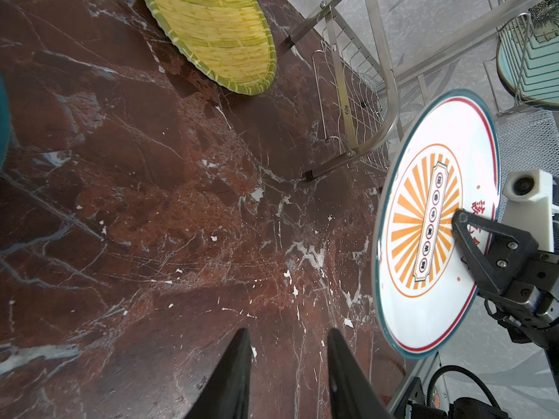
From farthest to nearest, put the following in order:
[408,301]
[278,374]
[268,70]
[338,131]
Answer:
[338,131]
[268,70]
[278,374]
[408,301]

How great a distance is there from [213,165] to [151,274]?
113mm

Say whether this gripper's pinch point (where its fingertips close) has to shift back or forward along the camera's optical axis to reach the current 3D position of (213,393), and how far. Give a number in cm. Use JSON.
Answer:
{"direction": "back", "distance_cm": 3.0}

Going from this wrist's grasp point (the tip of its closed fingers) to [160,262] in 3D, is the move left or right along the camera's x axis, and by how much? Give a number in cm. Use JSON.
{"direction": "left", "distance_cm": 10.0}

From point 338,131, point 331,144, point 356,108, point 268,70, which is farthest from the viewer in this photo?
point 356,108

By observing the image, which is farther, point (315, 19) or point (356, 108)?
point (356, 108)

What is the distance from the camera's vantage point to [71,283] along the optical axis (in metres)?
0.157

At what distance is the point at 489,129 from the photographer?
204mm

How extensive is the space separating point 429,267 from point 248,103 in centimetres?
27.2

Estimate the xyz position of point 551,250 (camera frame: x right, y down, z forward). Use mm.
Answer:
(266, 37, 214)

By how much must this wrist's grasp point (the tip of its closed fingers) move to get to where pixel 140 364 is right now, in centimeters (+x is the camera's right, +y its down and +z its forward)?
(-10.3, 5.2, 7.9)

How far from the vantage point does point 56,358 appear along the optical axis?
0.146m

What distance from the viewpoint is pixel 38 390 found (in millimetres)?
139

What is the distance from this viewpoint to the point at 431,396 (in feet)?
1.693

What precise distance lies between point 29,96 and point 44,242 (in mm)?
90

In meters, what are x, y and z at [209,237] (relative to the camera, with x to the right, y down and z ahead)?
(-0.066, 0.026, 0.231)

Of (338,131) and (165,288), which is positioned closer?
(165,288)

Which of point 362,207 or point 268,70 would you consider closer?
point 268,70

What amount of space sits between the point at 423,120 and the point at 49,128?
0.258m

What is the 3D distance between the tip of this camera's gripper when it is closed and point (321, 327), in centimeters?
25.3

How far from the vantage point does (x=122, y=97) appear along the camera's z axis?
0.202 meters

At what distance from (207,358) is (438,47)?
0.370 meters

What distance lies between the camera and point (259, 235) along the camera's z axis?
10.82 inches

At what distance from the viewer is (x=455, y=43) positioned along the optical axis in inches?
9.22

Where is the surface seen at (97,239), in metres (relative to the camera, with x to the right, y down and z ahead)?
(-0.126, 0.019, 0.171)

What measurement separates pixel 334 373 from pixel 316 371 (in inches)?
10.38

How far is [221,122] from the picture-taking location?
271 millimetres
